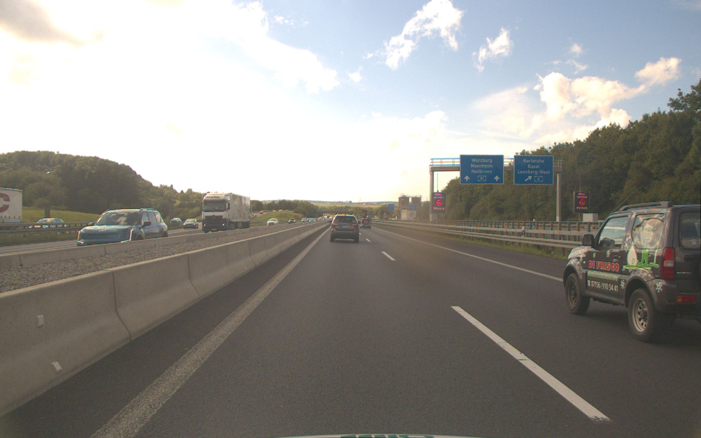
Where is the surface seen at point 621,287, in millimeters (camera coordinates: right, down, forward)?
(3753, 965, 8330)

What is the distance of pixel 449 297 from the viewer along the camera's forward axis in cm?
1182

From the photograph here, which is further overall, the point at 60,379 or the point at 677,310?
the point at 677,310

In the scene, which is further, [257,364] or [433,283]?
[433,283]

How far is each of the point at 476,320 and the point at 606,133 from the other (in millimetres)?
76895

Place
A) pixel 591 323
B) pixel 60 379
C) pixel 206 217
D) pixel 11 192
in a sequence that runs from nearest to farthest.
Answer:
pixel 60 379
pixel 591 323
pixel 11 192
pixel 206 217

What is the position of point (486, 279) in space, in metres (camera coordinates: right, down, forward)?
(3.38, 1.59, 15.38)

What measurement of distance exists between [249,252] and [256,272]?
1302 millimetres

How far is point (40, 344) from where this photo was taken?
5171mm

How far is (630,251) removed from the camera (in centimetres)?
805

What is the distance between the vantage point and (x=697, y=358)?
6502mm

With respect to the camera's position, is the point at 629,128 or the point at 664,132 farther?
the point at 629,128

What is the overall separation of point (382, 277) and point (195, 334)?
8518 mm

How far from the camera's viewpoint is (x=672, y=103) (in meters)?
63.1

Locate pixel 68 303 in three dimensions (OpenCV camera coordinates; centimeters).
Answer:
(-284, 83, 581)

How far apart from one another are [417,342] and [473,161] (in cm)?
6830

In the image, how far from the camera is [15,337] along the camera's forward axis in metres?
4.89

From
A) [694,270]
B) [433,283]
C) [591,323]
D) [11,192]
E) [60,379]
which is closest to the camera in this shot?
[60,379]

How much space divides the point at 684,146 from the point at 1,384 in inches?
2509

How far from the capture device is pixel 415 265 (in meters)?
19.7

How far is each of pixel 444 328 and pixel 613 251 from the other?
108 inches

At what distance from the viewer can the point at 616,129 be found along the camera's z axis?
76.3 m

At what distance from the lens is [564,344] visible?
293 inches
